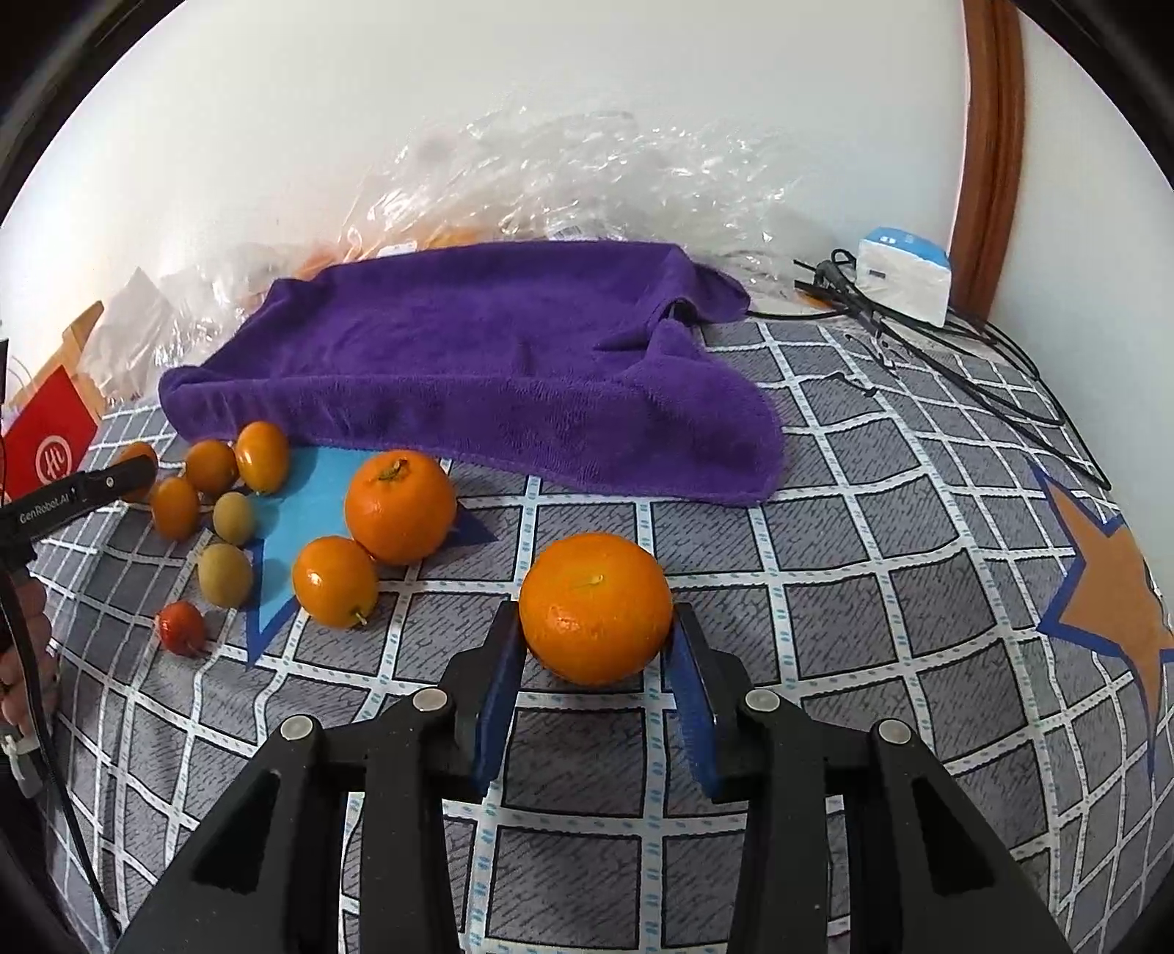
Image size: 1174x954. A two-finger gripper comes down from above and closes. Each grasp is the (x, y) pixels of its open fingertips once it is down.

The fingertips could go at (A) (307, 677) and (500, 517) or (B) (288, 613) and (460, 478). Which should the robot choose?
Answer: B

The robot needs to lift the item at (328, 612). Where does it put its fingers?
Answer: [[333, 509], [437, 603]]

